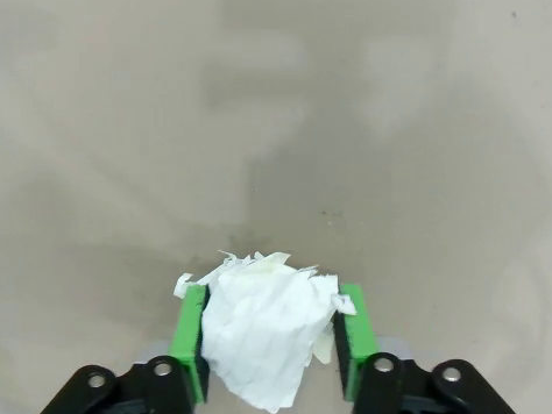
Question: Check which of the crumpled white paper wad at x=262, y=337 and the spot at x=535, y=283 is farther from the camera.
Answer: The spot at x=535, y=283.

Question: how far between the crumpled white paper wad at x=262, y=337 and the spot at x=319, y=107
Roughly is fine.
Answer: 8 cm.

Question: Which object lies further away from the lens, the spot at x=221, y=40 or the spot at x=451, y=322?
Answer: The spot at x=451, y=322.

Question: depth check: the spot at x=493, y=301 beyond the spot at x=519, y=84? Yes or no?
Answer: Yes.

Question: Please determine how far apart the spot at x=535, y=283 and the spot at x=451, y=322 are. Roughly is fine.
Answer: 4 cm.

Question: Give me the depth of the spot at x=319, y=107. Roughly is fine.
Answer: 14 cm.

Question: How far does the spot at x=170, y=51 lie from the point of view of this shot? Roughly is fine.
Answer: 14 cm.

